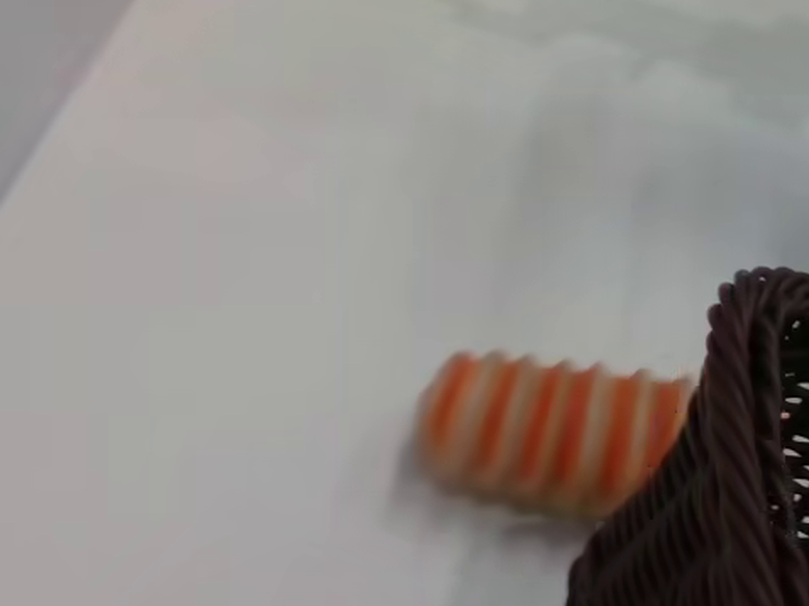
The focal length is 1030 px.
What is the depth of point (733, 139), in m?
0.618
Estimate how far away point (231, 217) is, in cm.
54.4
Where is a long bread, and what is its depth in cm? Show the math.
Location: (550, 427)
Edges: (540, 512), (559, 362)
Size in the image = √((559 - 540)² + (512 - 362)²) = 151 px
Physical size ≈ 6.8 cm
Depth = focal length · physical size / size in the image = 1030 · 6.8 / 151 = 46.4 cm
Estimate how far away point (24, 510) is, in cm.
43.4
